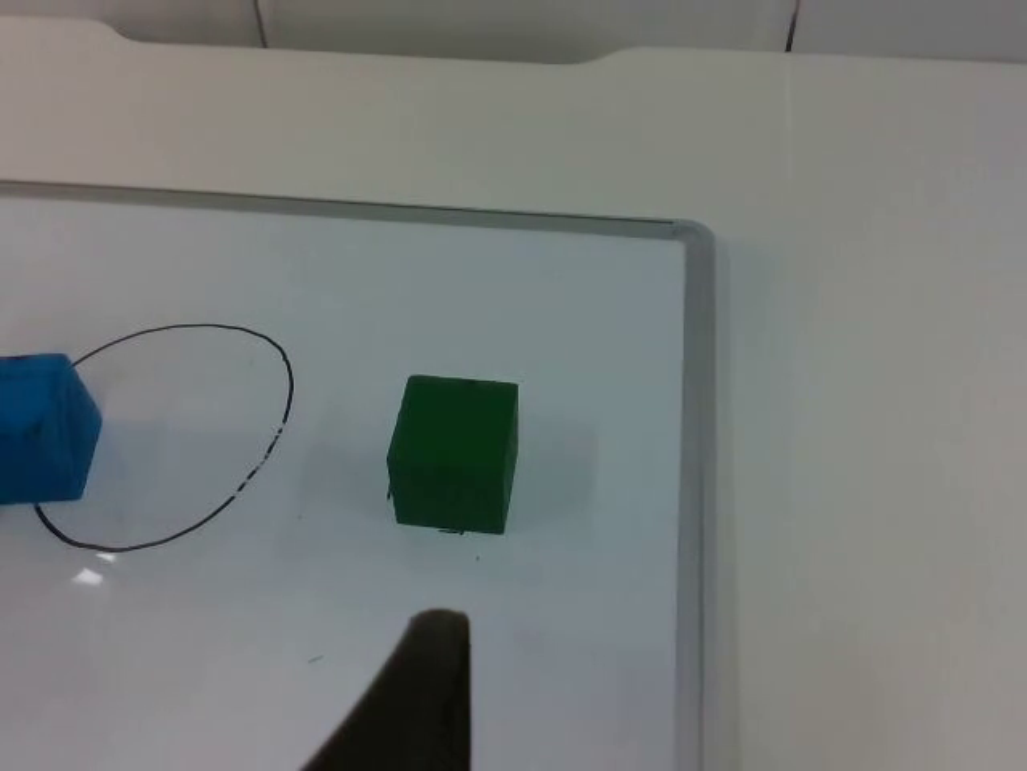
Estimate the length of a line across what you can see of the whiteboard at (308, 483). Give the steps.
Real size ≈ 27.6 cm
Edges: (90, 483), (690, 483)
Size in the image = 690 - 90 = 600 px
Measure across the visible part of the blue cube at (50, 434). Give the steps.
Real size ≈ 6.5 cm
Edges: (50, 355), (50, 500)
Size in the image = 500 - 355 = 145 px
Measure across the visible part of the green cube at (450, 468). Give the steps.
Real size ≈ 6.6 cm
Edges: (445, 529), (459, 379)
Size in the image = √((459 - 445)² + (529 - 379)²) = 151 px
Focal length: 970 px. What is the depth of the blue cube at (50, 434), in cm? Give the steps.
Depth = focal length · real size / size in the image = 970 · 6.5 / 145 = 43.5 cm
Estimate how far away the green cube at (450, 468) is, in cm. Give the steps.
Depth = focal length · real size / size in the image = 970 · 6.6 / 151 = 42.4 cm
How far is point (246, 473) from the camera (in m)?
0.46
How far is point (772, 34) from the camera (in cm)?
70.3
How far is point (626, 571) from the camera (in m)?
0.41
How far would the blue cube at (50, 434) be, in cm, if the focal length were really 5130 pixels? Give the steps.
Depth = focal length · real size / size in the image = 5130 · 6.5 / 145 = 230.0 cm
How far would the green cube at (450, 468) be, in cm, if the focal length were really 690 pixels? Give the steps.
Depth = focal length · real size / size in the image = 690 · 6.6 / 151 = 30.2 cm
